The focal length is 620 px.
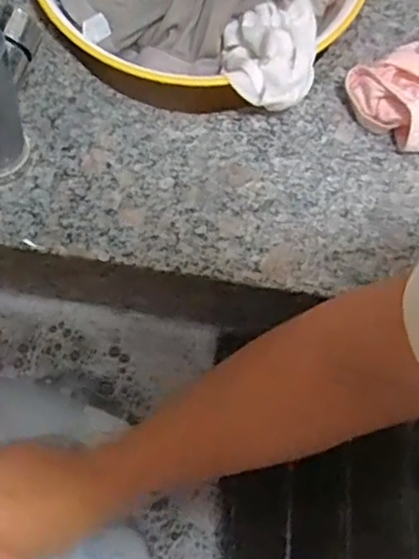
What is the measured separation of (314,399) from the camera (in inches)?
14.24

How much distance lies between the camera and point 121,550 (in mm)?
442

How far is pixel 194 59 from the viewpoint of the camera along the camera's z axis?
511 mm

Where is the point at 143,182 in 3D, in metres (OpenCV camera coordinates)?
(-0.050, -0.074, 0.459)

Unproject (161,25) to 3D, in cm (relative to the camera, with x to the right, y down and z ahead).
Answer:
(-4.0, -20.9, 49.7)

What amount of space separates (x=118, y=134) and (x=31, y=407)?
0.739 ft

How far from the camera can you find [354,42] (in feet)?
1.787

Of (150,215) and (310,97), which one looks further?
(310,97)

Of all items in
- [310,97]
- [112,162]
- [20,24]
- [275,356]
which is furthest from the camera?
[310,97]

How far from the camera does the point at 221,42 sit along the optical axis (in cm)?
50.9

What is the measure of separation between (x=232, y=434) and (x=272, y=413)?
0.032 metres

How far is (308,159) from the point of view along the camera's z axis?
0.488m

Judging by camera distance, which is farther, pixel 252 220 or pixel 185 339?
pixel 185 339

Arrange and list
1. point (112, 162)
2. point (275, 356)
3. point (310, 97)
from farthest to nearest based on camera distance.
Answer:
point (310, 97) > point (112, 162) > point (275, 356)

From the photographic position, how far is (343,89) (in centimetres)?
51.8

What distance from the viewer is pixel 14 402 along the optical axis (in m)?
0.476

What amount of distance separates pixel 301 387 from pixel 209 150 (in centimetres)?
20.6

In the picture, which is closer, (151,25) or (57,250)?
(57,250)

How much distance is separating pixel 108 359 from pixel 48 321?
0.060m

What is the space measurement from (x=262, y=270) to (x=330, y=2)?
0.914ft

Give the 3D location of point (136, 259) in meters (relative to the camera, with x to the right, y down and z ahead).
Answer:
(-0.052, -0.014, 0.434)

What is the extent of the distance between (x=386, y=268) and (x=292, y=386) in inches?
5.58

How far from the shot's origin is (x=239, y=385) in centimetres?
37.4
